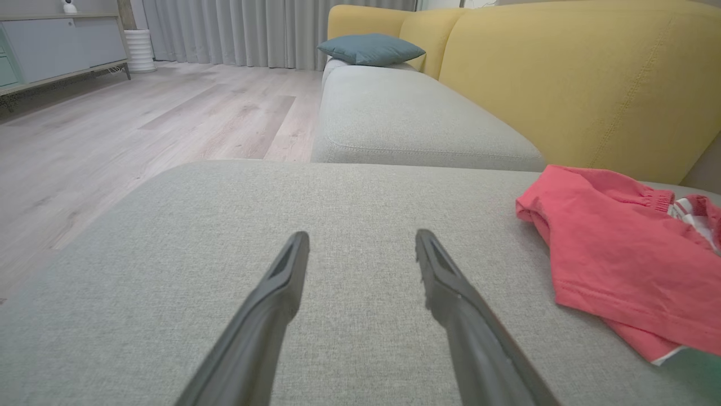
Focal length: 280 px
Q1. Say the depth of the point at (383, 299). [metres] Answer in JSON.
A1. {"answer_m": 0.21}

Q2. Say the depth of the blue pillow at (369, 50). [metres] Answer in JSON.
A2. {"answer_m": 1.48}

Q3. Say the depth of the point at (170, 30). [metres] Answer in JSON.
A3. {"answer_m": 3.00}

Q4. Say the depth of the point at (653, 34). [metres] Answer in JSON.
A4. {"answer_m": 0.48}

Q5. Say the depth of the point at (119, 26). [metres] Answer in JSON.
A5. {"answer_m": 2.10}

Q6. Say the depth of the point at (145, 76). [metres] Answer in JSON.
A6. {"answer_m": 2.43}

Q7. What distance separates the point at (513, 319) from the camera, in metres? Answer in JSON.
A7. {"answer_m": 0.21}

